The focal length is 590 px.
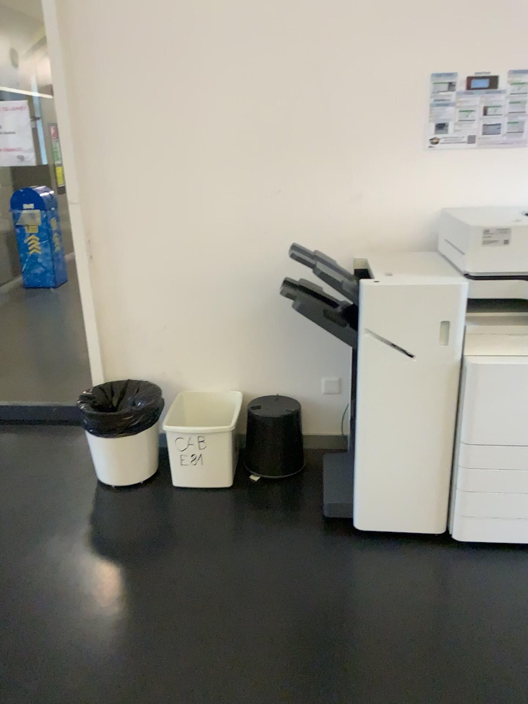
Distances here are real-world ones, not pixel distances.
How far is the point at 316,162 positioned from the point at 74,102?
1.06 metres

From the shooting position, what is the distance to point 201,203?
260cm

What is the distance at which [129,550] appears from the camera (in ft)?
7.28

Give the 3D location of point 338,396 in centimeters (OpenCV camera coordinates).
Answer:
(37, 25, 287)

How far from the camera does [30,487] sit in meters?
2.66

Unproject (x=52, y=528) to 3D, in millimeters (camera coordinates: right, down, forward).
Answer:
(-853, 744, 2371)

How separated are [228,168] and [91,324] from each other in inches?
39.2

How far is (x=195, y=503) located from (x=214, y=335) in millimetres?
782

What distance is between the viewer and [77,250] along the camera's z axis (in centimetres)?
268

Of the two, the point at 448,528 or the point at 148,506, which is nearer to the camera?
the point at 448,528

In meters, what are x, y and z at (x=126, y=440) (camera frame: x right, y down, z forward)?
(-0.60, 0.42, 2.56)

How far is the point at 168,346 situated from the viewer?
285 centimetres

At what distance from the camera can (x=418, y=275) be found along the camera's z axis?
6.62 feet

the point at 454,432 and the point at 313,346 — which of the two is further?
the point at 313,346

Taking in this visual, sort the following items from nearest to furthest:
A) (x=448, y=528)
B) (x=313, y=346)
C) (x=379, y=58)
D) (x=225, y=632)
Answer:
(x=225, y=632) → (x=448, y=528) → (x=379, y=58) → (x=313, y=346)

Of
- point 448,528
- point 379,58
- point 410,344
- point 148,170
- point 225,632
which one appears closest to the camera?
point 225,632

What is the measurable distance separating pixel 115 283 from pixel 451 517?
69.7 inches

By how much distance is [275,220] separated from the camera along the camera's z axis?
2.60 metres

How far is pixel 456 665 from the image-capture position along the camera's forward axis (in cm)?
170

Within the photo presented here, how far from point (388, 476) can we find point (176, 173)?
5.07 ft

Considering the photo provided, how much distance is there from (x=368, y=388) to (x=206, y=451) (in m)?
0.85

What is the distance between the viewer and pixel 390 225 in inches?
101

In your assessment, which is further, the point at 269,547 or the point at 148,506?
the point at 148,506
